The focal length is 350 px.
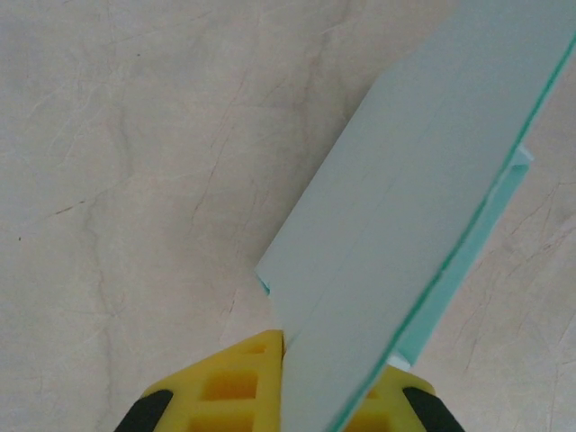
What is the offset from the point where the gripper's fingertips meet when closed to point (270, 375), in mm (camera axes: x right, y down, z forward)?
(-3, -5, -25)

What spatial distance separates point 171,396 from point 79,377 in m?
0.194

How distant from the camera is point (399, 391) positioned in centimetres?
6.2

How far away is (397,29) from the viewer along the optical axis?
9.39 inches

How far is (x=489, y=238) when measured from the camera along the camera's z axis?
0.250m

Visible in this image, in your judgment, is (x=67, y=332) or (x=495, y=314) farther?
(x=495, y=314)

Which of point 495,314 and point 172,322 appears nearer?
point 172,322

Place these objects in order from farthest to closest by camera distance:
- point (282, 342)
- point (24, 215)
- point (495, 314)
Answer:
1. point (495, 314)
2. point (24, 215)
3. point (282, 342)

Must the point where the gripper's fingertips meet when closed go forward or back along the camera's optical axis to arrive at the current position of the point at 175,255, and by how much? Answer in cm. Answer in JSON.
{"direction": "forward", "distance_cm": 12.6}

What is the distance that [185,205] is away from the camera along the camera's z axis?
0.219m

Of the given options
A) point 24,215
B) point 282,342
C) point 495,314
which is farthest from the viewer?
point 495,314

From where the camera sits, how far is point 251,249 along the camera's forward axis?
226mm

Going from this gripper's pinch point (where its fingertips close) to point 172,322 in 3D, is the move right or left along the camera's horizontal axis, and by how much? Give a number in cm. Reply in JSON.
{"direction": "left", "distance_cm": 7.0}

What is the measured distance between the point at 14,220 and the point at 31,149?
4.2 centimetres

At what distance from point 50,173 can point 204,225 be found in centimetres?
9.3

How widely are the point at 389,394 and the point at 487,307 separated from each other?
0.243m

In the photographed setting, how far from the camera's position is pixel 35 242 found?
204 mm

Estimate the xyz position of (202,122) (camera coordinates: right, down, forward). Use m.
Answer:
(-0.049, -0.058, 0.218)

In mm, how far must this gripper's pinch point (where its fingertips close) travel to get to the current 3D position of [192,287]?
141

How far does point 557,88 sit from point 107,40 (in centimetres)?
31.6

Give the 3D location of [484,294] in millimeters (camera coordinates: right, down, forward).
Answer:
(149, 57, 259)

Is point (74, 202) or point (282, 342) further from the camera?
point (74, 202)

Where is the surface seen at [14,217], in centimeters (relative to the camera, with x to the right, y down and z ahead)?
(-15.5, 0.0, 20.2)

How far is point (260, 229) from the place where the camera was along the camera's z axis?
22.7 centimetres

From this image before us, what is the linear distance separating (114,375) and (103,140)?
143 millimetres

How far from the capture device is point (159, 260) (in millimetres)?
217

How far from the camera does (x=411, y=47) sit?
0.241 meters
